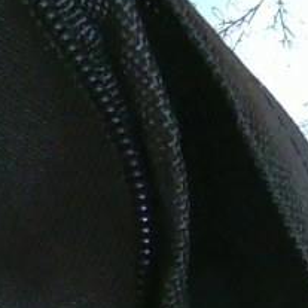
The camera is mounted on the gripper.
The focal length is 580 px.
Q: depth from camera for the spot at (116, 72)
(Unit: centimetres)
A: 7.1
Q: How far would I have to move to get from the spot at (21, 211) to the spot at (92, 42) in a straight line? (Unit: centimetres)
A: 3.4
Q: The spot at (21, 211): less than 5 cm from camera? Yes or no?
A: no
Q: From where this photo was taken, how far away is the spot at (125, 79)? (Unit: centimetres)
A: 7.1
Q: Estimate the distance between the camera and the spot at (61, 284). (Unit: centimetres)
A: 9.2
